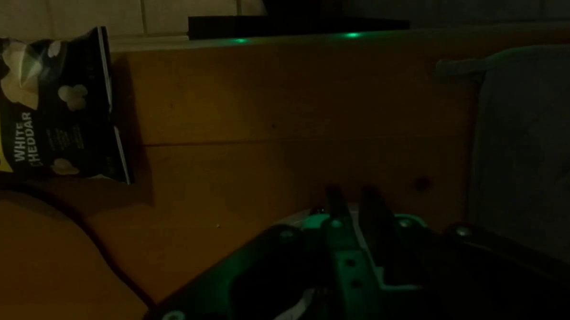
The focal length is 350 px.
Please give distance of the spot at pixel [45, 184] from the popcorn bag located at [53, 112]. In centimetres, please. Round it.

10 cm

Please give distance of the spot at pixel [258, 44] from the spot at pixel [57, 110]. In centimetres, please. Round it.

16 cm

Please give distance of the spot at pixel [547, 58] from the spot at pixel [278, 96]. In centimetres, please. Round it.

21 cm

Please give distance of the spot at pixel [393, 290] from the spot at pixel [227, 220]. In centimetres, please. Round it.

24 cm

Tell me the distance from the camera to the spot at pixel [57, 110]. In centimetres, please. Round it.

26 cm

